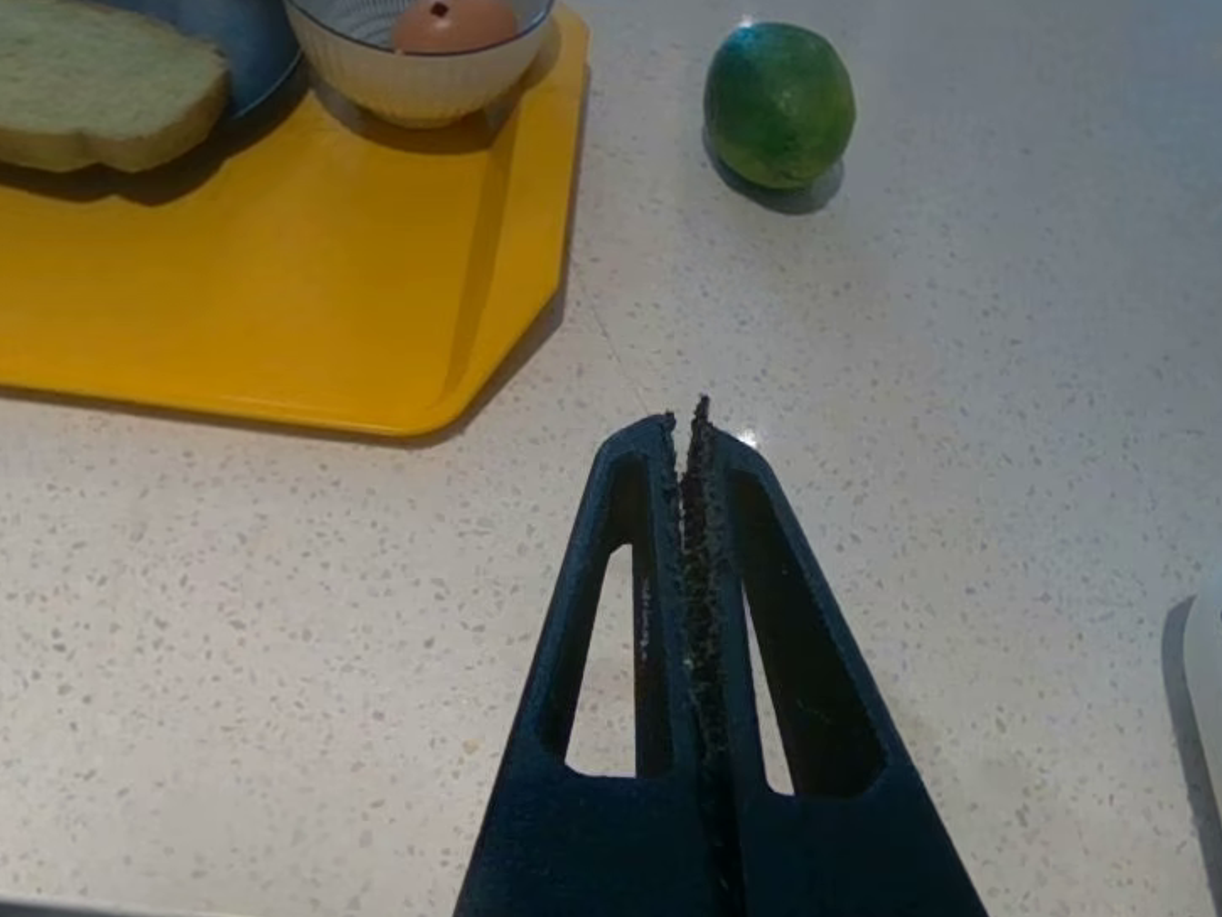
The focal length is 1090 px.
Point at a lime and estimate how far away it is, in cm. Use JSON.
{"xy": [779, 110], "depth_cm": 45.8}
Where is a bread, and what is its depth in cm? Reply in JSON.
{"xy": [46, 81], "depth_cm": 43.9}
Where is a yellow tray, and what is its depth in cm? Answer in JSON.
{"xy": [307, 284], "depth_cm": 44.1}
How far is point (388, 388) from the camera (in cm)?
41.8
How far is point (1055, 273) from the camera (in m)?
0.498
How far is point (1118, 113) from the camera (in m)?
0.567
